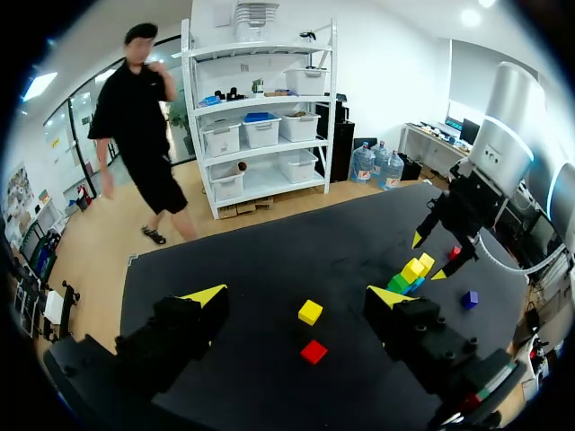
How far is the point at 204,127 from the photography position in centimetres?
130.4

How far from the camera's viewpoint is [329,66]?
1.47 metres

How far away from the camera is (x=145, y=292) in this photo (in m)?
0.31

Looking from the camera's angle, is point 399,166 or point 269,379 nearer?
point 269,379

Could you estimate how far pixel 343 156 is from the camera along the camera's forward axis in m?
1.93

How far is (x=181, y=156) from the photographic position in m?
2.63

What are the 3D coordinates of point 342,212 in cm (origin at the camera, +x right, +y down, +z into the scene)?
(13.6, -2.1, 53.8)

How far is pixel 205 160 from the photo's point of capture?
129.6 centimetres

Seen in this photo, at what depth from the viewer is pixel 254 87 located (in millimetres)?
1204

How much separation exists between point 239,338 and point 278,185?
1.56 meters

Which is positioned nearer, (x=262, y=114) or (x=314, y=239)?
(x=314, y=239)

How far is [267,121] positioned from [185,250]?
47.53 inches

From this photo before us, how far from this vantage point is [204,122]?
1463mm

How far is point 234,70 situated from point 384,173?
1.90 meters

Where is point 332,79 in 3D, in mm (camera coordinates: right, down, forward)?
(297, -1129, 1198)

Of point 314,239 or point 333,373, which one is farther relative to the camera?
point 314,239

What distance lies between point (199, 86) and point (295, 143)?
1070 millimetres

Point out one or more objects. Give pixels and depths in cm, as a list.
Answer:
- loose yellow cube (310, 311): 28.9 cm
- red cube (314, 351): 23.4 cm
